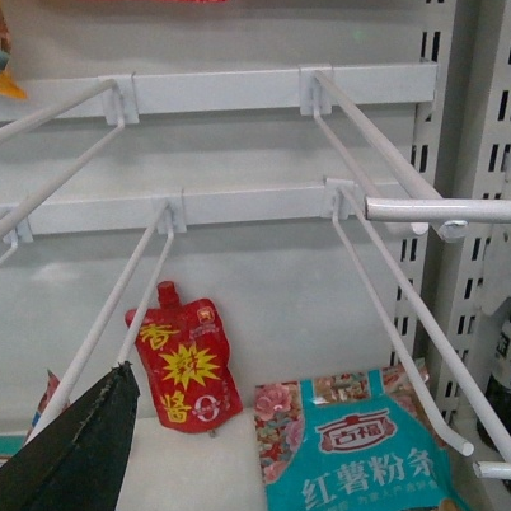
What is the teal noodle packet @ (355,470)'s position relative to the fingertips, in the tool frame (millimetres)? Just the number. Positive means right and down and forward.
=> 45, 320, 233
I want to know the distance between the gripper fingertips and the red pouch @ (182,346). [millimetres] Just the number.
=> 448
